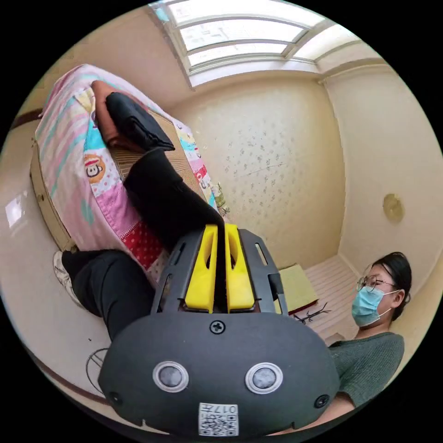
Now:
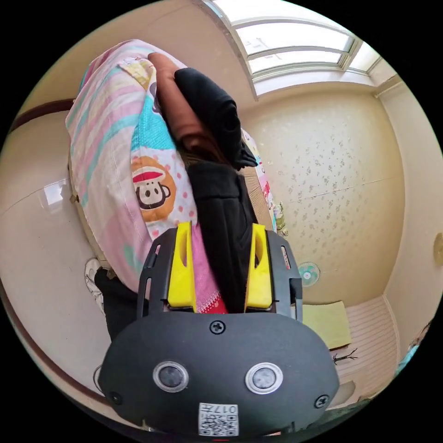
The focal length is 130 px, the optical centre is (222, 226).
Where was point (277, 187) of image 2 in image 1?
[213, 168]
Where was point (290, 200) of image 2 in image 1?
[227, 179]
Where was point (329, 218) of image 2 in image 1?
[266, 192]
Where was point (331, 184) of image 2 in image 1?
[264, 161]
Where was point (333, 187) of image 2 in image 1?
[266, 163]
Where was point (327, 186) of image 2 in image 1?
[260, 163]
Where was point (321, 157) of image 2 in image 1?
[253, 138]
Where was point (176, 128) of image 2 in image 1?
[105, 135]
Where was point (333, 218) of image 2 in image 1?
[270, 191]
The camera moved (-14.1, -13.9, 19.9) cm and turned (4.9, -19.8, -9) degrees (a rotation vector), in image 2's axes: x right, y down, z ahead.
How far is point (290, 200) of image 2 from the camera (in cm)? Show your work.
Match in image 1: (227, 179)
Lens distortion: too large to triangulate
Depth by eye ≈ 192.1 cm
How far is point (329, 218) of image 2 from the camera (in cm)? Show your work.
Match in image 1: (266, 192)
Lens distortion: too large to triangulate
Depth by eye ≈ 175.8 cm
